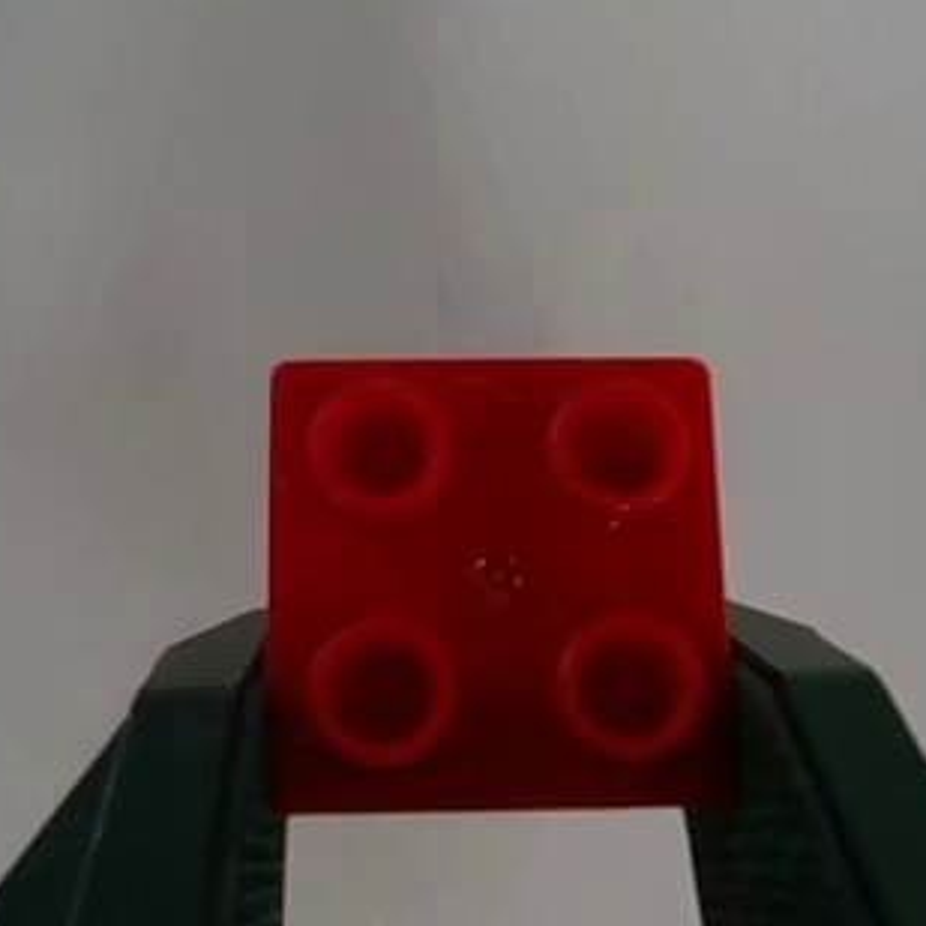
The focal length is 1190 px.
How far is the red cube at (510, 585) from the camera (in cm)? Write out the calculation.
Physical span ≈ 3.1 cm
Endpoints: (271, 585), (723, 585)
Apparent span = 723 − 271 = 452 px
Depth = focal length × physical span / apparent span = 1190 × 3.1 / 452 = 8.2 cm
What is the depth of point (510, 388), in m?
0.083
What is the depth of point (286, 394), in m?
0.084
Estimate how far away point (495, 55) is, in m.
0.201
